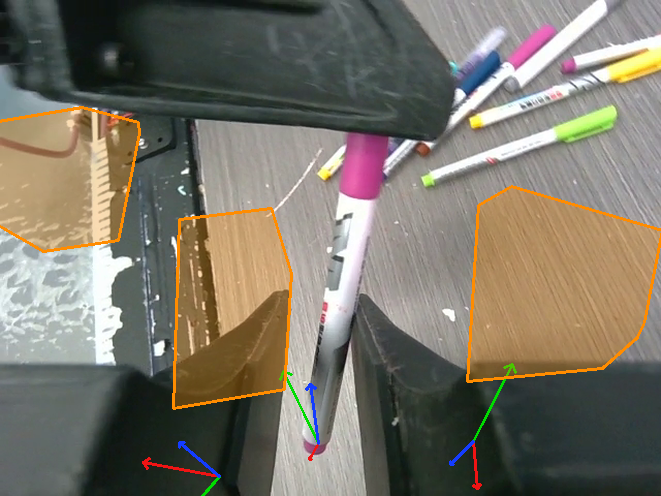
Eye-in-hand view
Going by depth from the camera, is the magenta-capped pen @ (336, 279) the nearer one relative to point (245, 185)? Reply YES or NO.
YES

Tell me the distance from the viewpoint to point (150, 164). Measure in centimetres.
43.5

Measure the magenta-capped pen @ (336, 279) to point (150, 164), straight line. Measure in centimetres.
38.4

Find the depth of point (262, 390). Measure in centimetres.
8.8

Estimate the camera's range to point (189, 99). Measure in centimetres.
8.7

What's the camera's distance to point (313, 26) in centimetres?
8.3

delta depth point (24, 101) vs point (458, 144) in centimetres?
22.0

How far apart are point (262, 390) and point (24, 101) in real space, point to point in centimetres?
65.1

